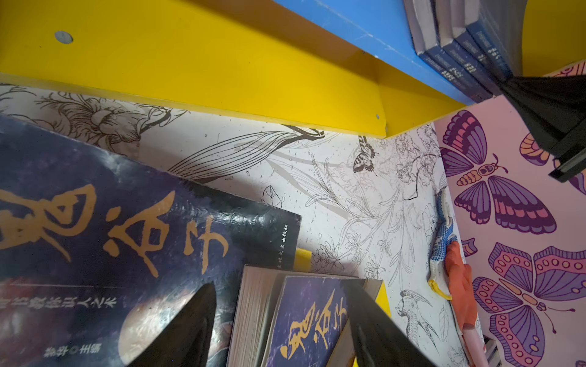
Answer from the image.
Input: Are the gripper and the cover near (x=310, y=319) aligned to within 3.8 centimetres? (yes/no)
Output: no
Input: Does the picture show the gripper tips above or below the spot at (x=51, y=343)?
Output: In the picture, the gripper tips are above the spot at (x=51, y=343).
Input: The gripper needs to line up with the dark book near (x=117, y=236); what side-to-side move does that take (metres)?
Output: Roughly 0.092 metres to the left for the dark book near (x=117, y=236).
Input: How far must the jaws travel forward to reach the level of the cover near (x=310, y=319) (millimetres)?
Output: 39 millimetres more.
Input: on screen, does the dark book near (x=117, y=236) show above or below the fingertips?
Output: The dark book near (x=117, y=236) appears above the fingertips in the image.
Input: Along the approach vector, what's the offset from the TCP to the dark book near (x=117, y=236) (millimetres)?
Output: 30 millimetres.
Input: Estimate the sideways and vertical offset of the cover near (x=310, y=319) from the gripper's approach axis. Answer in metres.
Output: The alignment correction needed for the cover near (x=310, y=319) in the tool frame is 0.025 metres to the right and 0.082 metres down.
